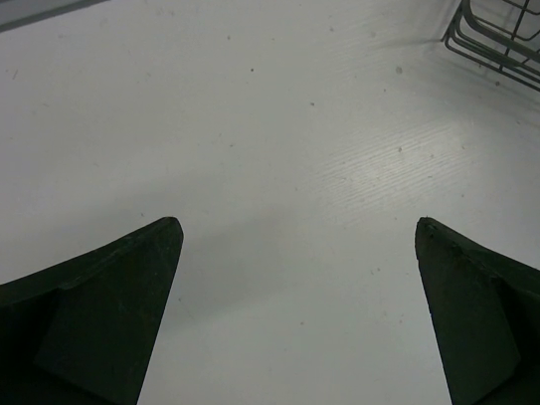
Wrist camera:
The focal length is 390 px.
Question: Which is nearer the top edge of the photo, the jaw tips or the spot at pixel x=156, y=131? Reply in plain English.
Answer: The spot at pixel x=156, y=131 is nearer the top of the photo than the jaw tips.

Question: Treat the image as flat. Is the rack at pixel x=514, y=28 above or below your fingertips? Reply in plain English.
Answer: In the image, the rack at pixel x=514, y=28 is above the fingertips.

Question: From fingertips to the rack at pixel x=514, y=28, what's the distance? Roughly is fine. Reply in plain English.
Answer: From the fingertips, the distance to the rack at pixel x=514, y=28 comes to 38 cm.

